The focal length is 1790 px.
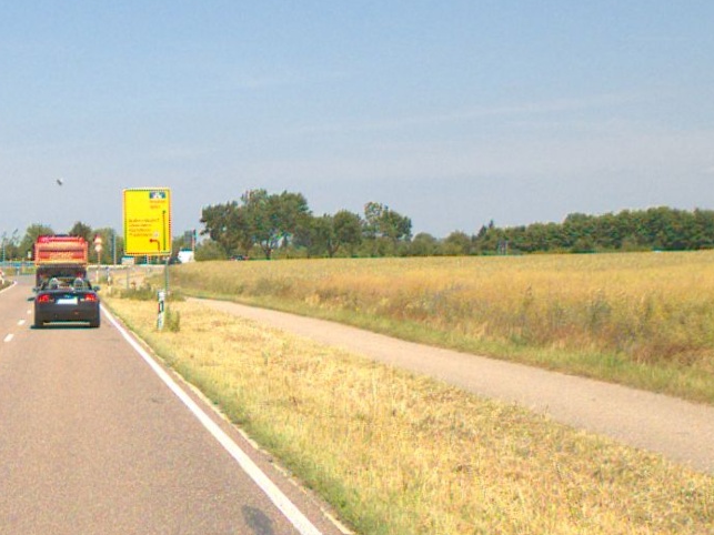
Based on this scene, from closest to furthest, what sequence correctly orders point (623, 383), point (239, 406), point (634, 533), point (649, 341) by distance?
point (634, 533), point (239, 406), point (623, 383), point (649, 341)

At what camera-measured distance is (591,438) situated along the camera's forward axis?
17427mm

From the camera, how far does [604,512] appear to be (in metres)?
12.4

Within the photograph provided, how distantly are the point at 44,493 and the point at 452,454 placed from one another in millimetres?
4713

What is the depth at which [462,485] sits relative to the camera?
13.2m

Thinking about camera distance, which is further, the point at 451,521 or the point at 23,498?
the point at 23,498

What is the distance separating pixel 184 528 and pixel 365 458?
4030 mm

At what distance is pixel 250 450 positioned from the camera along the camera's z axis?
1546cm

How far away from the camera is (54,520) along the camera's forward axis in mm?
10968

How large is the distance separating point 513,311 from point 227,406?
19406mm

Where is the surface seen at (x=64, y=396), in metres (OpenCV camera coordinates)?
(-3.51, 1.49, 21.39)

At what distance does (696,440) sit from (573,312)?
2089cm

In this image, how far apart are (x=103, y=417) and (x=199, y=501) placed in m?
6.72

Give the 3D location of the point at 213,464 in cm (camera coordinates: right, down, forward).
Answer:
(-114, 150, 1430)

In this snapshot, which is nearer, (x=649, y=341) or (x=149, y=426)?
(x=149, y=426)

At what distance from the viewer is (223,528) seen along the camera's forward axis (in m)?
10.8

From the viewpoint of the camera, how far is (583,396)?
23.6 metres

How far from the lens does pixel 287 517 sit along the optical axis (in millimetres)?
11298

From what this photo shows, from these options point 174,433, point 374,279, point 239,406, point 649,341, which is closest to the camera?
point 174,433

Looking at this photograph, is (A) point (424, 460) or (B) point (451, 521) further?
(A) point (424, 460)

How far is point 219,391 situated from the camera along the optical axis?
21952 mm

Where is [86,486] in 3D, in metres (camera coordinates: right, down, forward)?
(-1.90, 1.48, 12.54)

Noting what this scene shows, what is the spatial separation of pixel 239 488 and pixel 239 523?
1.79 meters
